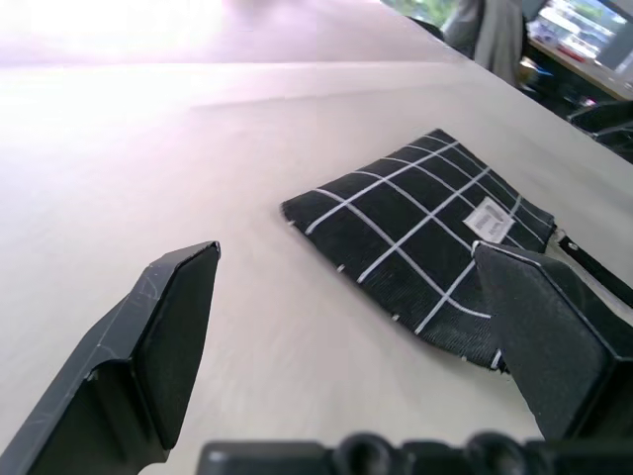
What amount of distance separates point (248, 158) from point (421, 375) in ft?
0.510

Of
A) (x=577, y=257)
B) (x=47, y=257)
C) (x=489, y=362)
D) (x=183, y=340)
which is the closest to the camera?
(x=183, y=340)

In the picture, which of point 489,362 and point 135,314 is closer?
point 135,314

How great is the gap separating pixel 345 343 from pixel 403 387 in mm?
31

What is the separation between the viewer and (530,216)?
324mm

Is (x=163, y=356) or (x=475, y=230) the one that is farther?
(x=475, y=230)

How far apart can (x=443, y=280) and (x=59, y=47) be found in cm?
27.4

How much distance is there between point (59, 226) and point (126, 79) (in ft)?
0.439

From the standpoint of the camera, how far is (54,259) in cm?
14.9

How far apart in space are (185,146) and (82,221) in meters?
0.079

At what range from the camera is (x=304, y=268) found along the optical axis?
19.7 centimetres

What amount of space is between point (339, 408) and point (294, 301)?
0.050 meters

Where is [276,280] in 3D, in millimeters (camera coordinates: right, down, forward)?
(-18, 20, 185)

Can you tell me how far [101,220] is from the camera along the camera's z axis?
0.170 meters

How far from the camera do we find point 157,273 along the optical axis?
0.075 meters

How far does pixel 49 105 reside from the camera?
208 millimetres

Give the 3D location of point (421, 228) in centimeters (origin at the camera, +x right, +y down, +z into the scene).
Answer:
(6.4, -0.6, 23.7)

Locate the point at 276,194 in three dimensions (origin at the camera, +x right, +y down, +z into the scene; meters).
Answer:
(-0.022, -0.025, 0.227)

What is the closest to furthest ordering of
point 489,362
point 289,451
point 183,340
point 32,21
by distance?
point 289,451, point 183,340, point 489,362, point 32,21

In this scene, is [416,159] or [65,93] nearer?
[65,93]

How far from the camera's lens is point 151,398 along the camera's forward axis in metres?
0.064

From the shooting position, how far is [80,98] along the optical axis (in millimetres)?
221

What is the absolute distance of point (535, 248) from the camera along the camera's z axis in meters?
0.291
